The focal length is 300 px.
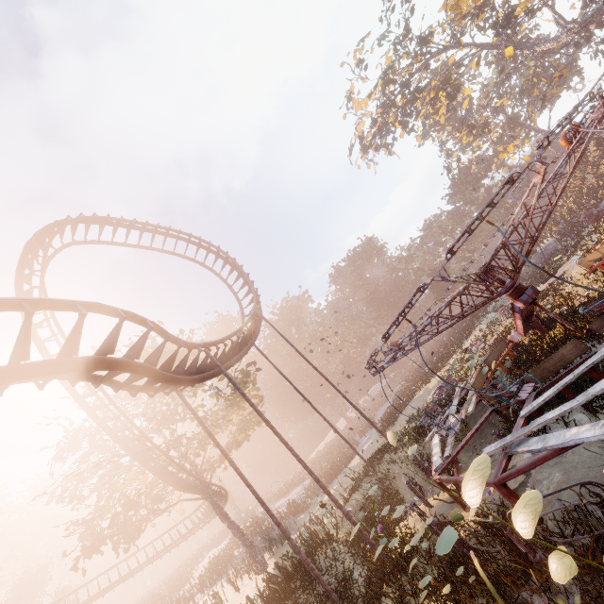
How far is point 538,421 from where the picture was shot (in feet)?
18.5

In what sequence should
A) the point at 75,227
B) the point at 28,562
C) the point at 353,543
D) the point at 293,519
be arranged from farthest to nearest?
the point at 28,562
the point at 293,519
the point at 75,227
the point at 353,543

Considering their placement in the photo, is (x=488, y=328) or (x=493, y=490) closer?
(x=493, y=490)

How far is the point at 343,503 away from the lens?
17.2 meters

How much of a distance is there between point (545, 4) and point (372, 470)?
127 ft

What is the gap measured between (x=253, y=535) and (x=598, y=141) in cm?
5312

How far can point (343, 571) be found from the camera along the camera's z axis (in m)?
10.7

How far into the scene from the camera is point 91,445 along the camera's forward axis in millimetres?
20031

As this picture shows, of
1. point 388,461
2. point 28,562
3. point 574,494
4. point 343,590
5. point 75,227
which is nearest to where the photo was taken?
point 574,494

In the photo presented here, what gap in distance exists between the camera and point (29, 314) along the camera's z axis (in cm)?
598

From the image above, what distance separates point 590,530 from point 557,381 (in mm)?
3511

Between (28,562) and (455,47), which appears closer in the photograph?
(455,47)

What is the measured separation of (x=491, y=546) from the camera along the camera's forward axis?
6.39 metres

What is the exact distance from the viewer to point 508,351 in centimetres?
1208

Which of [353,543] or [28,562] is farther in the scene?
[28,562]

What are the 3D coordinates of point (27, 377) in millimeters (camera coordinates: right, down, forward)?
(-5479, 1499, 6035)

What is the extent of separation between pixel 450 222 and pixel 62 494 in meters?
70.1

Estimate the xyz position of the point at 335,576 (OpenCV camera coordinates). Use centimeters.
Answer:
(114, 936, 1031)

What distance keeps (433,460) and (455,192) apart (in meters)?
63.7

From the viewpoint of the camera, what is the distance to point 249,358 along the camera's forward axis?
62750 mm

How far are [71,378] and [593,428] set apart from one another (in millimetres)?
11134

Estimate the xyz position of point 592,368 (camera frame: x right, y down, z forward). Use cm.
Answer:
(609, 140, 634)

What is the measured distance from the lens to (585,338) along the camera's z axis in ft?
27.9
